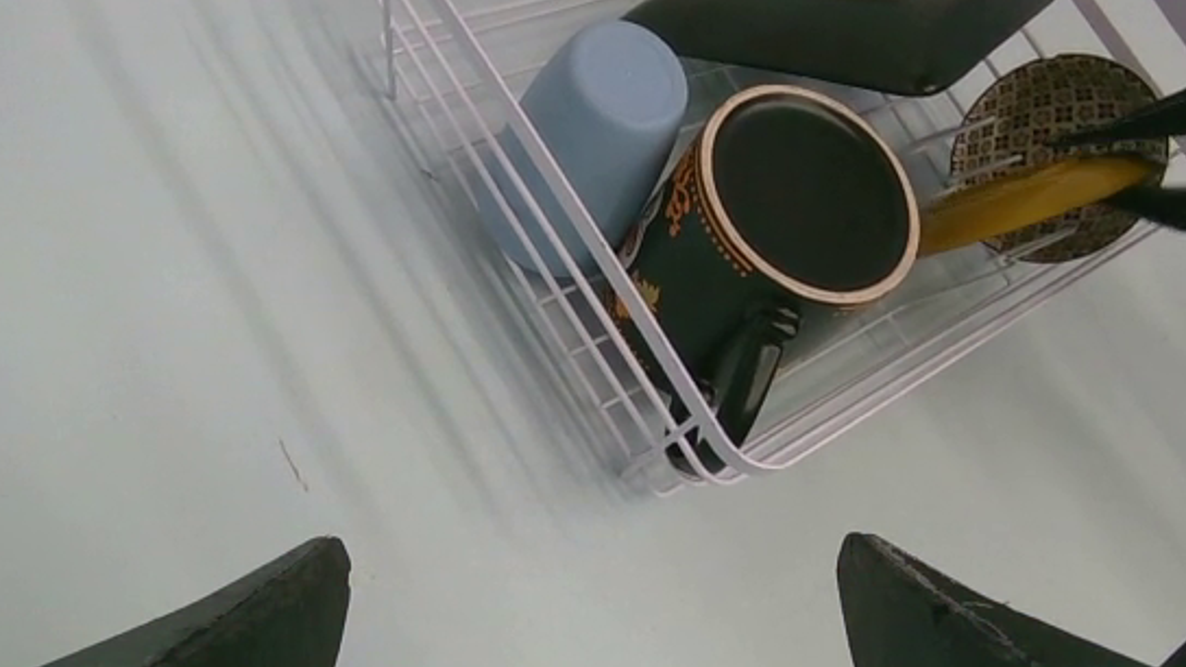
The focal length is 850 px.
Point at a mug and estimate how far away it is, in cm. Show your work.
Location: (783, 210)
Edges: (678, 163), (819, 302)
Apparent span = sqrt((819 - 678)**2 + (302 - 163)**2) = 198 px
Actual span ~ 7.9 cm
Depth = focal length * actual span / apparent span = 850 * 7.9 / 198 = 33.9 cm
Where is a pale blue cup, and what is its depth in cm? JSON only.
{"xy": [604, 103], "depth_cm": 32.1}
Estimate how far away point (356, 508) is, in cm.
36.5
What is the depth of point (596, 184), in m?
0.34
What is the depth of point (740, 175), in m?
0.33
